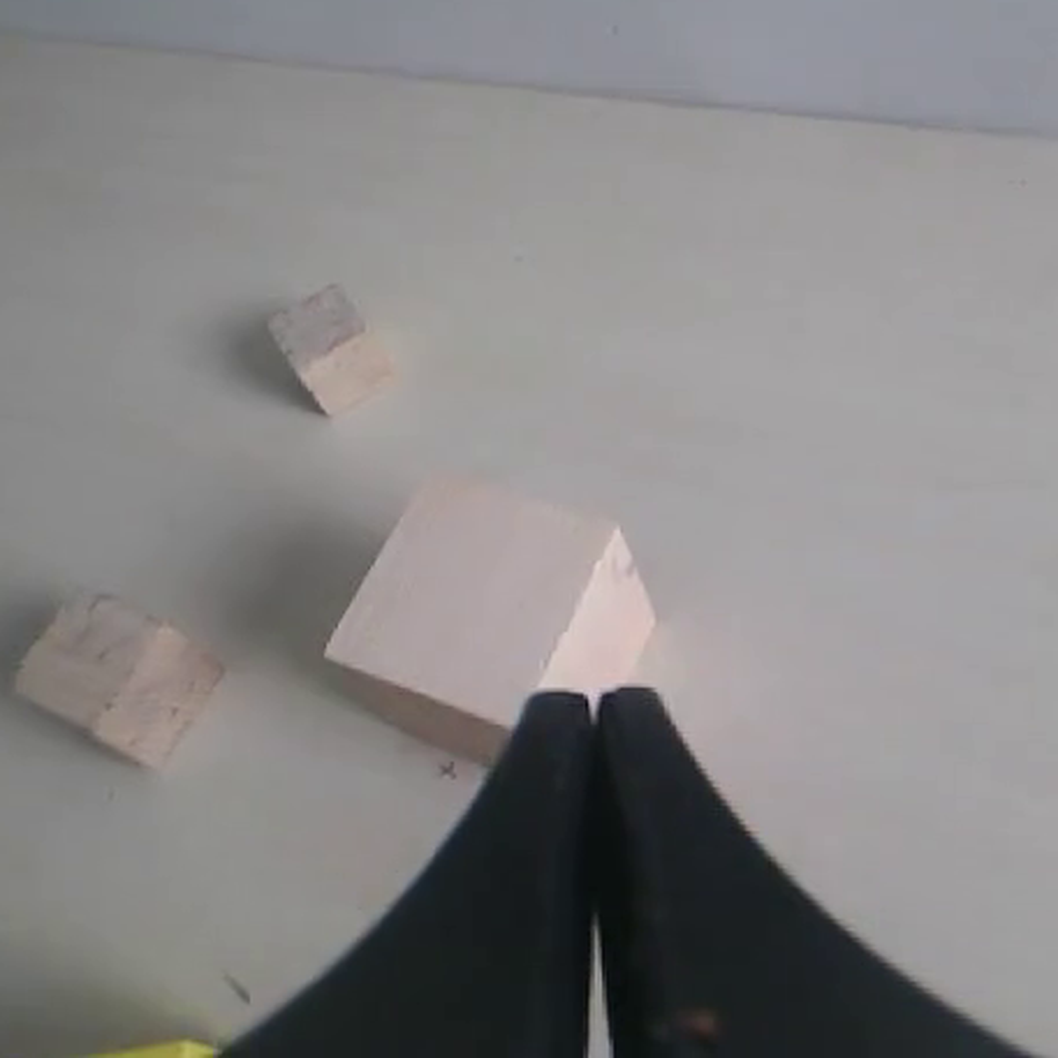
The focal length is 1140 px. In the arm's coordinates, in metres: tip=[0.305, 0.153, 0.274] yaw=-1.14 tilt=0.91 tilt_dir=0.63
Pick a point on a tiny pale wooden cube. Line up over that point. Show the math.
Tiny pale wooden cube: pixel (322, 339)
Spot straight below the gripper: (791, 1014)
Offset right in the picture ~ -0.191 m
Offset up in the picture ~ 0.285 m
Picture right, in the arm's axes = (cos(yaw), sin(yaw)) = (cos(-1.14), sin(-1.14)) = (0.418, -0.909)
Picture up, in the arm's axes = (-sin(yaw), cos(yaw)) = (0.909, 0.418)
Move = offset right * picture right + offset up * picture up = -0.191 * (0.418, -0.909) + 0.285 * (0.909, 0.418) = (0.179, 0.293) m
New position = tip + move = (0.305, 0.153) + (0.179, 0.293) = (0.484, 0.446) m
Distance to move = sqrt(0.179**2 + 0.293**2) = 0.343 m
Lined up to begin with (within 0.02 m)? 0.343 >= 0.02, so no
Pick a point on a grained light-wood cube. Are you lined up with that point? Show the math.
Grained light-wood cube: pixel (112, 670)
Spot straight below the gripper: (791, 1014)
Offset right in the picture ~ -0.248 m
Offset up in the picture ~ 0.119 m
Picture right, in the arm's axes = (cos(yaw), sin(yaw)) = (cos(-1.14), sin(-1.14)) = (0.418, -0.909)
Picture up, in the arm's axes = (-sin(yaw), cos(yaw)) = (0.909, 0.418)
Move = offset right * picture right + offset up * picture up = -0.248 * (0.418, -0.909) + 0.119 * (0.909, 0.418) = (0.005, 0.275) m
New position = tip + move = (0.305, 0.153) + (0.005, 0.275) = (0.310, 0.428) m
Distance to move = sqrt(0.005**2 + 0.275**2) = 0.275 m
Lined up (within 0.02 m)? 0.275 >= 0.02, so no
